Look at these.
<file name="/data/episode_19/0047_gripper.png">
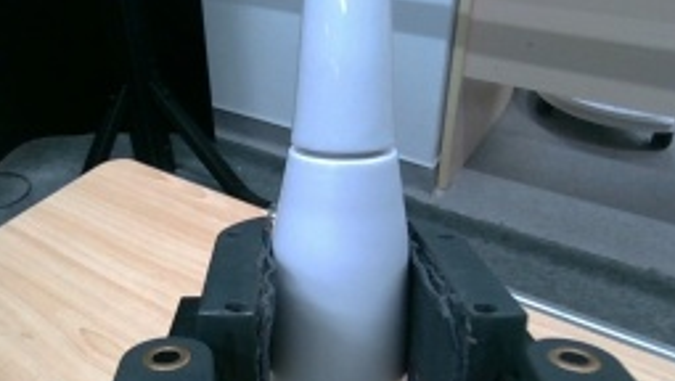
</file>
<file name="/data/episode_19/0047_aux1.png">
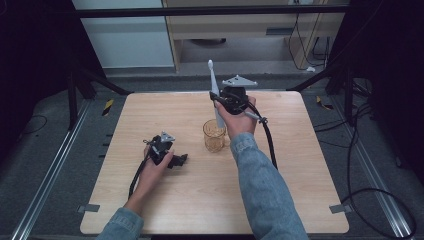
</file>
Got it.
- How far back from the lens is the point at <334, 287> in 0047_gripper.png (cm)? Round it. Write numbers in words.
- nine centimetres
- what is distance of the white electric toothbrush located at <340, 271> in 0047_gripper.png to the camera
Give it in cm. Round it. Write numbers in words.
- nine centimetres
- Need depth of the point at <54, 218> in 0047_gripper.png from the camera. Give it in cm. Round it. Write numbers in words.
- forty-nine centimetres
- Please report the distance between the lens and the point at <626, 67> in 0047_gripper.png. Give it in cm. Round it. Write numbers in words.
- one hundred twenty-two centimetres
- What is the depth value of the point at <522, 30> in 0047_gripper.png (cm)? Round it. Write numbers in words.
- one hundred twenty-seven centimetres
